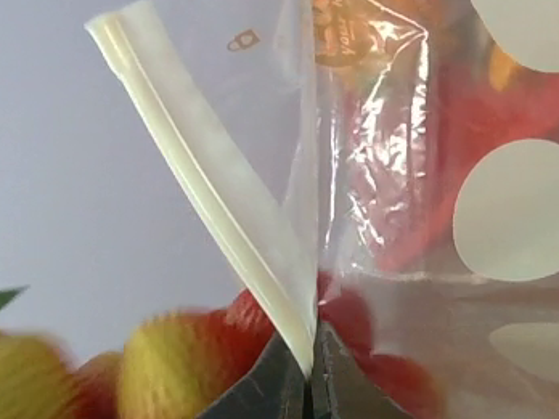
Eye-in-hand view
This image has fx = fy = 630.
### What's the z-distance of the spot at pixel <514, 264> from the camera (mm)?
About 236 millimetres

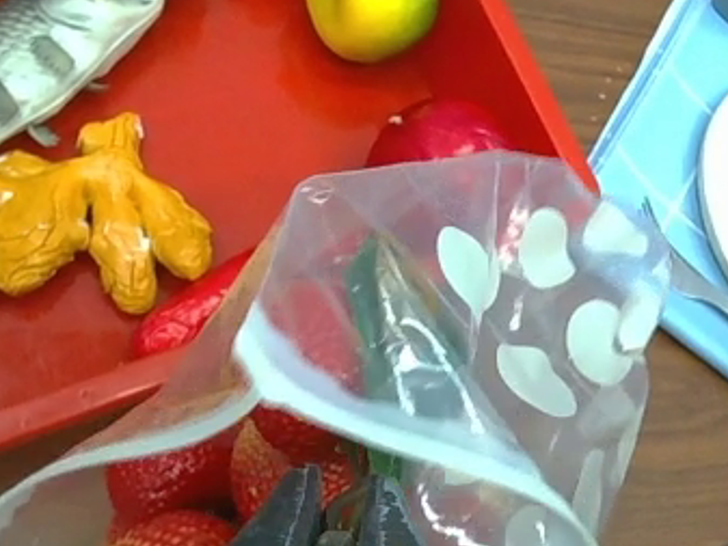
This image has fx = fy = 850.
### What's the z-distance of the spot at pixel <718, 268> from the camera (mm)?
About 503 millimetres

